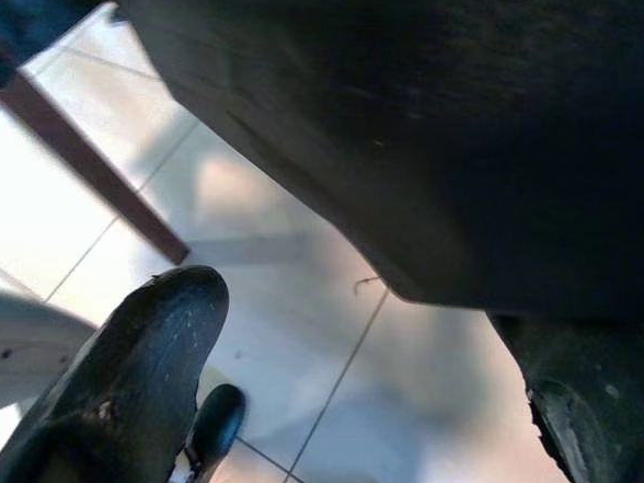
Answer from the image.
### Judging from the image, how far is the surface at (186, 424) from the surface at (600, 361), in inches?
2.8in

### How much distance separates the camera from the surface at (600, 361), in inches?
2.7in

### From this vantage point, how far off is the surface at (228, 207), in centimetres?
87.5cm

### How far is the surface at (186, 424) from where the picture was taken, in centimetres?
8.3cm

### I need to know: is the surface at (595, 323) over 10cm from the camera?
No

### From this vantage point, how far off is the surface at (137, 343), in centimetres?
6.8cm

